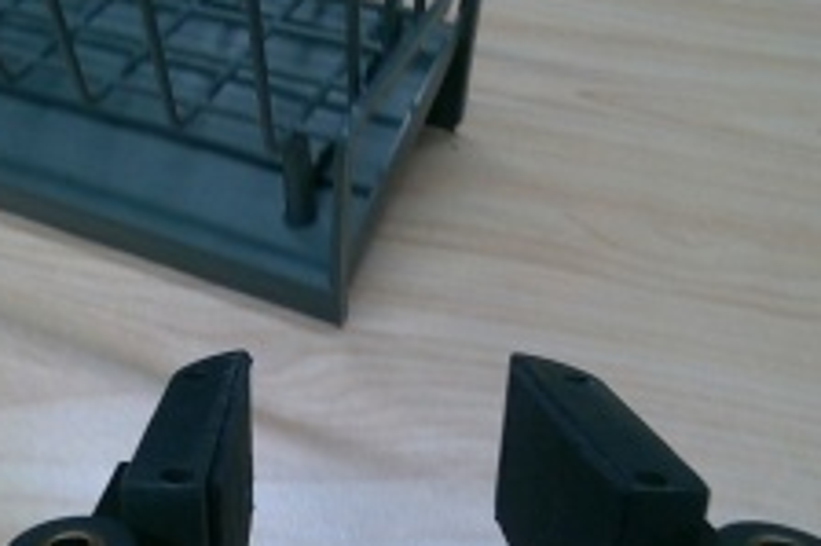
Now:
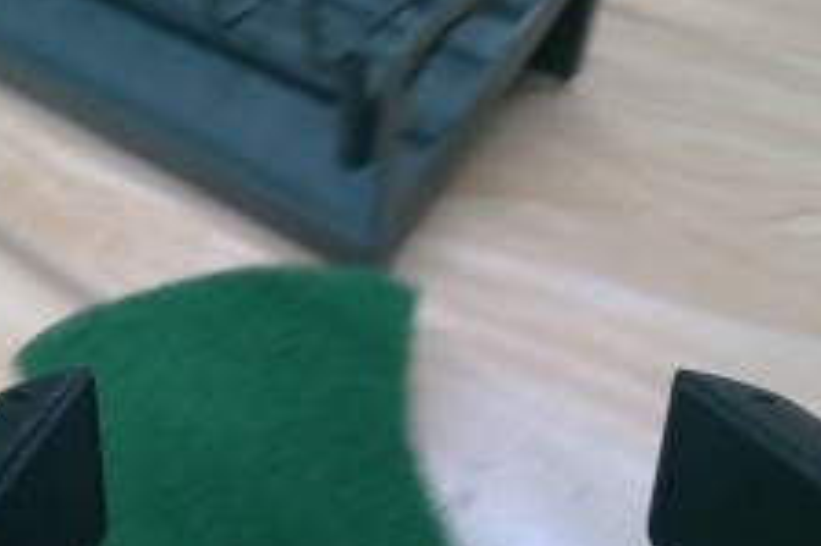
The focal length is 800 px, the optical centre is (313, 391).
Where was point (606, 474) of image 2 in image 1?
out of view
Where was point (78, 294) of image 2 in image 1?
out of view
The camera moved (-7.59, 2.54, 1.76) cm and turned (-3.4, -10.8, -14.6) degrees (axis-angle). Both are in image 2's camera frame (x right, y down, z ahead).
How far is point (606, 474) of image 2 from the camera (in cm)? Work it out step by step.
Match in image 1: out of view, so can't triangulate
Depth by eye ≈ 15.6 cm
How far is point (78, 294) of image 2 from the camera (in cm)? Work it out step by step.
Match in image 1: out of view, so can't triangulate
Depth by eye ≈ 19.0 cm
